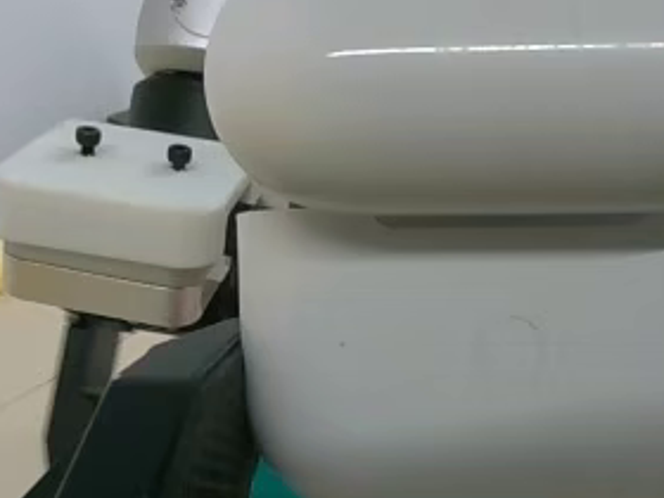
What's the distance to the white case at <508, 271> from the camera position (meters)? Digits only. 0.082
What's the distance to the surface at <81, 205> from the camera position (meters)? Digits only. 0.179
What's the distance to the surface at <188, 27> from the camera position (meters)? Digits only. 0.254
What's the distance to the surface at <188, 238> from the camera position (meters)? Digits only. 0.177
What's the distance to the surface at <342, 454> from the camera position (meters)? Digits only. 0.084
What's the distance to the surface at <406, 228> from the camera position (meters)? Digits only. 0.084
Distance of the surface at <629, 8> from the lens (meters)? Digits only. 0.073
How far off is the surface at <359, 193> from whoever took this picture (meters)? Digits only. 0.079
